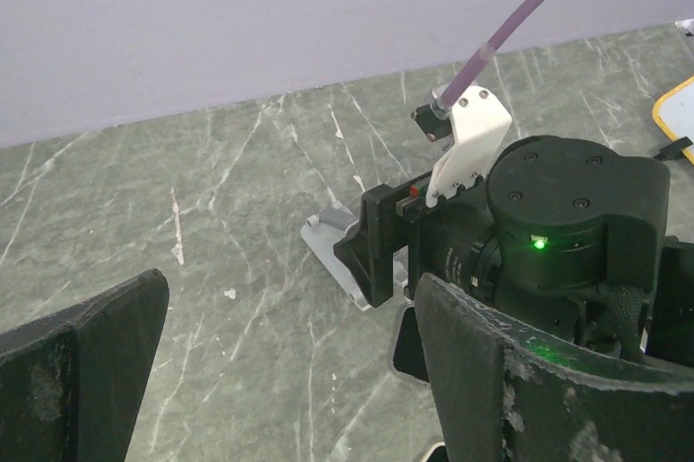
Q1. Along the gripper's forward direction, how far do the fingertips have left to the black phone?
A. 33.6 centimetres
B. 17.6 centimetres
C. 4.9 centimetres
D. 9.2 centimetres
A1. D. 9.2 centimetres

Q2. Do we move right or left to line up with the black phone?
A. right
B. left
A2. A. right

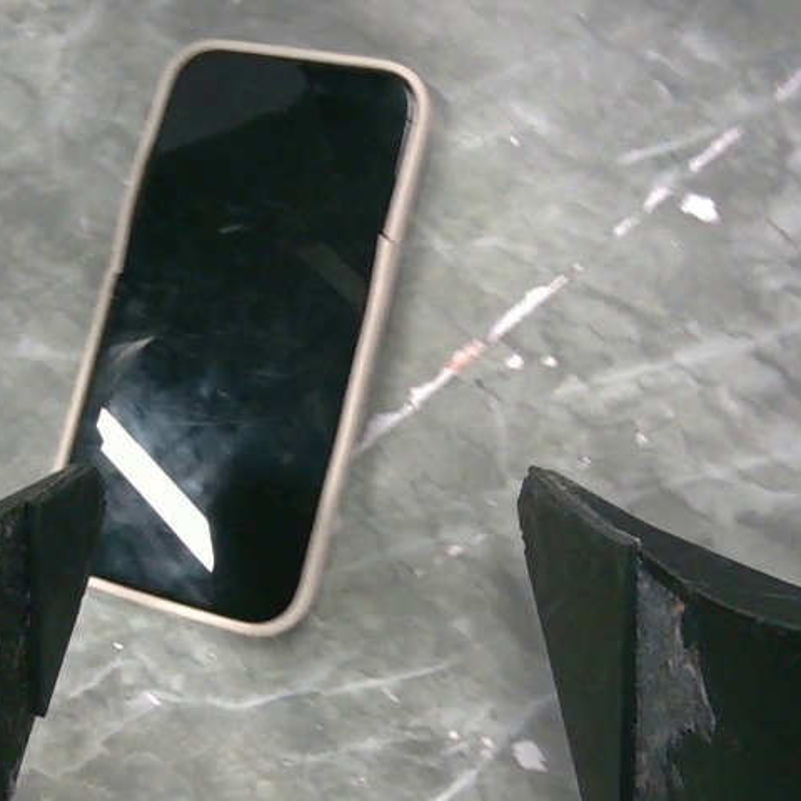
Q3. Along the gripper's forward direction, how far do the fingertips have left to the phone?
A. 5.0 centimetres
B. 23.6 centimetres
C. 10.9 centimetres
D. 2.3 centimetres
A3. A. 5.0 centimetres

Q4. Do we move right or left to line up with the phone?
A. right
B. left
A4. B. left

